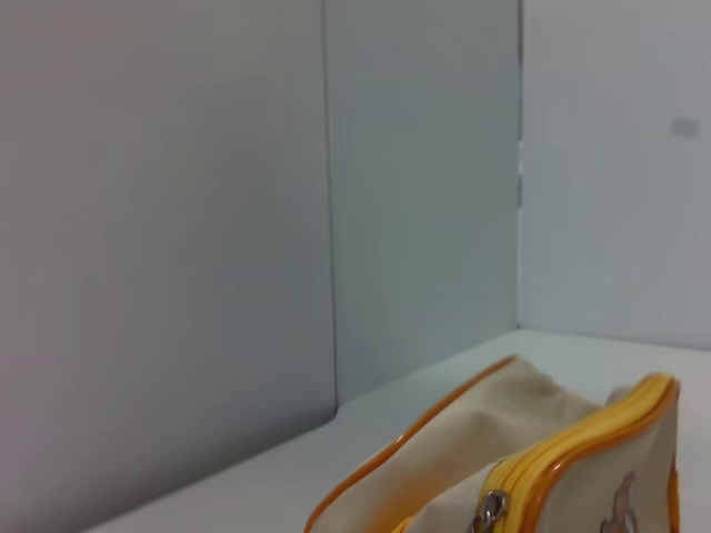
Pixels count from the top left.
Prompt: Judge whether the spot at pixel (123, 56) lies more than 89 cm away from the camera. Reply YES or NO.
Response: NO

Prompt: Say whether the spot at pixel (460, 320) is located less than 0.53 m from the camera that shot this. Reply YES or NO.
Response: NO

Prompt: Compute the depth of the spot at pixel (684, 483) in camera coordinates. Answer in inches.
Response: 18.9 in

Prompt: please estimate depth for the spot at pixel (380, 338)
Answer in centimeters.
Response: 69.9 cm

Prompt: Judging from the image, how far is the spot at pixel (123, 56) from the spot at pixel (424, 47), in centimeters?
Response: 38.7 cm

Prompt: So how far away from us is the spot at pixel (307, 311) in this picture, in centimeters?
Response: 60.6 cm

